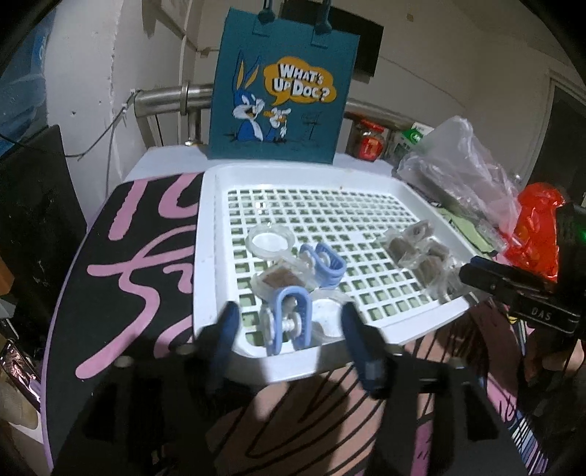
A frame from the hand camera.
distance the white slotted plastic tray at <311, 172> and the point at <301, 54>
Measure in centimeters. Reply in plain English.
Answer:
Close to 25.0 centimeters.
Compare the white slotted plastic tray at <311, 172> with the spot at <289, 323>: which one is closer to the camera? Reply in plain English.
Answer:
The spot at <289, 323> is closest.
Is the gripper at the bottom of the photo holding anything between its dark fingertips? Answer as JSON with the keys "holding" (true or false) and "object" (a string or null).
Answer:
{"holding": false, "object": null}
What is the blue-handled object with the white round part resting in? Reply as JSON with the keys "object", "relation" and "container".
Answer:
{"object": "blue-handled object with a white round part", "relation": "in", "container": "white tray"}
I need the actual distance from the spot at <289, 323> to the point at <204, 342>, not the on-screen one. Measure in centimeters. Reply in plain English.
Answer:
~6.1 centimeters
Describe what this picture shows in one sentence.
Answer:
A white tray with a grid-patterned bottom holds blue-handled and clear plastic items on a table with a patterned cover, with a teal cartoon bag behind it and dark gripper fingers in front.
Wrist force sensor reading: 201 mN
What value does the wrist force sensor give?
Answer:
The wrist force sensor reads 201 mN.
